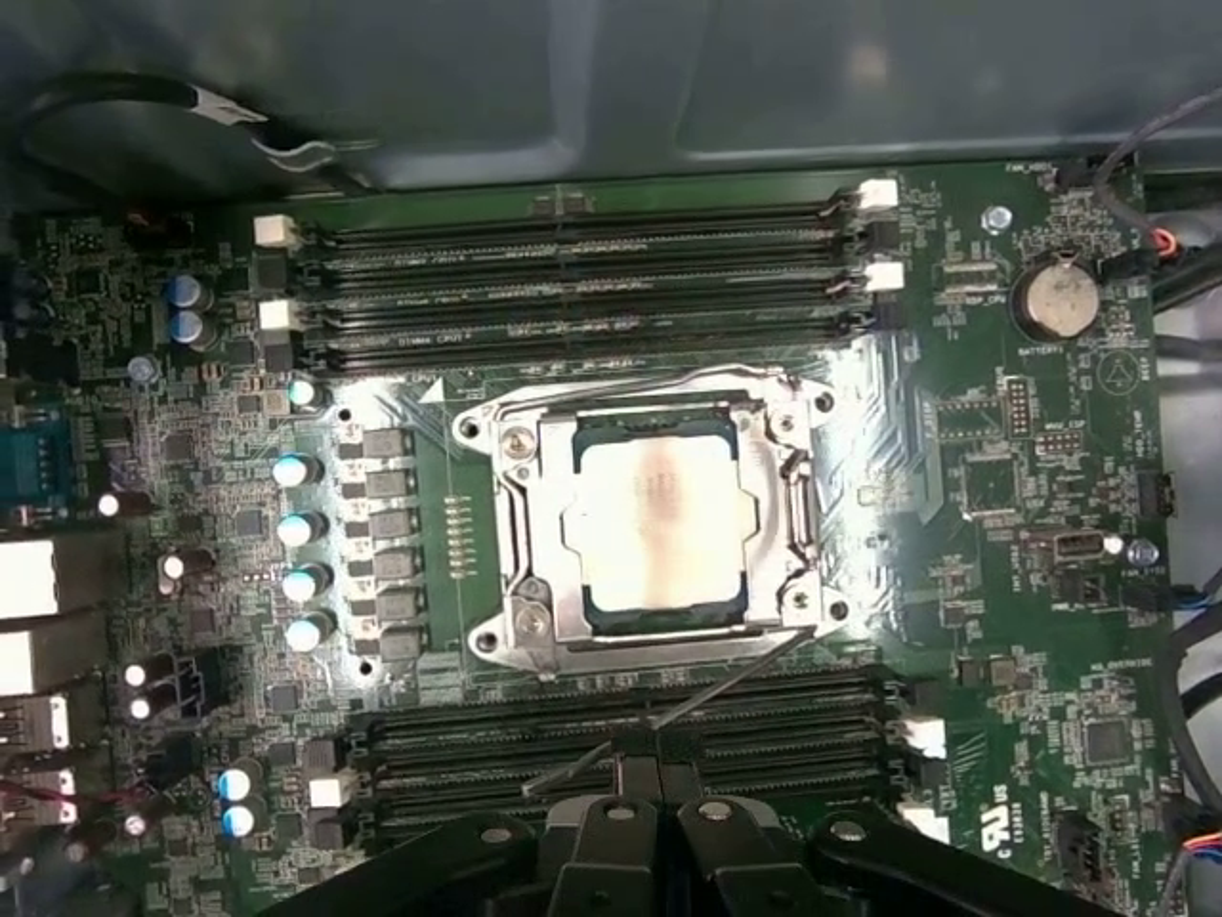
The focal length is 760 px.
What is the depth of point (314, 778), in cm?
18.2
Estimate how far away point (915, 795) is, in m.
0.191
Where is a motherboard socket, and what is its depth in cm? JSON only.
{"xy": [508, 541], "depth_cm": 19.7}
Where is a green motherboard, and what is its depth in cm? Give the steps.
Location: (995, 497)
Edge pixels: (132, 563), (1163, 535)
Span in pixels = √((1163 − 132)² + (563 − 535)²) = 1031 px
True span ≈ 28.2 cm
Distance from the camera = focal length × true span ÷ span in pixels = 760 × 28.2 ÷ 1031 = 20.8 cm
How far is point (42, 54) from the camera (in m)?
0.130
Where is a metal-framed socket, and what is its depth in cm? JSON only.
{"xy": [661, 524], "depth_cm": 19.5}
